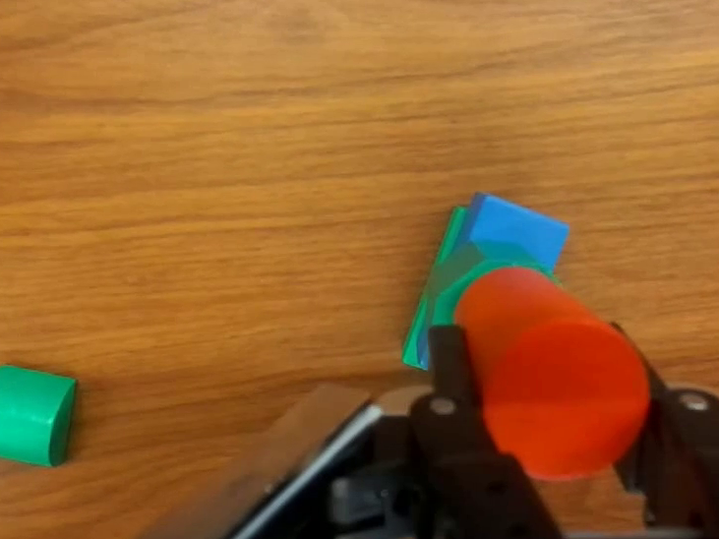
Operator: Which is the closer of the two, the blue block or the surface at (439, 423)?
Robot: surface at (439, 423)
